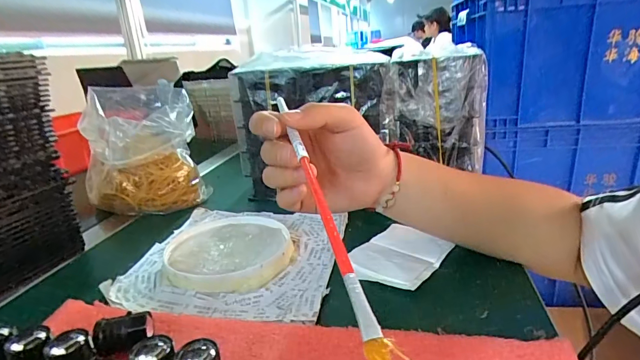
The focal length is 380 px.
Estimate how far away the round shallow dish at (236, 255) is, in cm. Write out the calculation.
Edges: (163, 252), (293, 252)
True size ~ 12.8 cm
Size in pixels = 293 - 163 = 130 px
Distance = focal length * true size / size in pixels = 380 * 12.8 / 130 = 37.4 cm
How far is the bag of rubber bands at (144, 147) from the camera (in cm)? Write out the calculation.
Edges: (161, 79), (161, 214)
True size ~ 18.2 cm
Size in pixels = 214 - 79 = 135 px
Distance = focal length * true size / size in pixels = 380 * 18.2 / 135 = 51.2 cm
